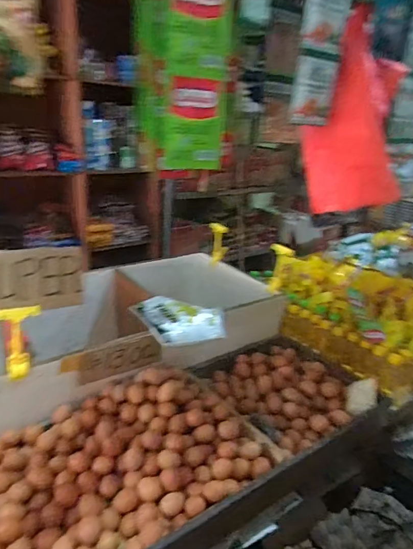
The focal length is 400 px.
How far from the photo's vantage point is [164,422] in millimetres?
912

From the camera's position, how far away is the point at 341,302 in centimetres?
130.7

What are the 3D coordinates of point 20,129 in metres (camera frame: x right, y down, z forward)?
(-0.800, -0.624, 1.757)

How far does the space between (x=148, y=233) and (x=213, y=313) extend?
121.4 cm

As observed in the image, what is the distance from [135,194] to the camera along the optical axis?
209.6 cm

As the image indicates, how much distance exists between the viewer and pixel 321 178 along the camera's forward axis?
0.606 metres

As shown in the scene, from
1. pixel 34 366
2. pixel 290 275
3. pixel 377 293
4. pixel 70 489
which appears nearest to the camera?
pixel 70 489

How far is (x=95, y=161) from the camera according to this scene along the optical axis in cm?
191.8

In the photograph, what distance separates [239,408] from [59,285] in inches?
22.09

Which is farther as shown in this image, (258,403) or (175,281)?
(175,281)

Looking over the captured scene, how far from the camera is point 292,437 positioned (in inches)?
38.47

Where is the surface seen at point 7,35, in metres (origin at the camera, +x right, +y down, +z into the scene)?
(-0.158, -0.190, 0.326)

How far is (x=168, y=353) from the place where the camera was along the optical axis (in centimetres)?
119.4

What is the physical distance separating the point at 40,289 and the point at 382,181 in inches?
26.48

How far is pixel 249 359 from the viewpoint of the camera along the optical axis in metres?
1.253

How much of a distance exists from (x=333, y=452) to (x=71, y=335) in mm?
945

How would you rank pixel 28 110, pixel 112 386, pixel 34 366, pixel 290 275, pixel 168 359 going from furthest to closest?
pixel 28 110
pixel 290 275
pixel 168 359
pixel 112 386
pixel 34 366

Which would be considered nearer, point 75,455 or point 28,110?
point 75,455

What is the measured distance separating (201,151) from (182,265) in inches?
44.71

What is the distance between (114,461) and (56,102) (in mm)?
1548

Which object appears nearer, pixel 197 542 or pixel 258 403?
pixel 197 542

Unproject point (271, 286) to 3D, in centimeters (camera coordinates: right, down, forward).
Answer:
(21.6, 3.9, 134.6)

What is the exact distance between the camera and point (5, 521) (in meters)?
0.736
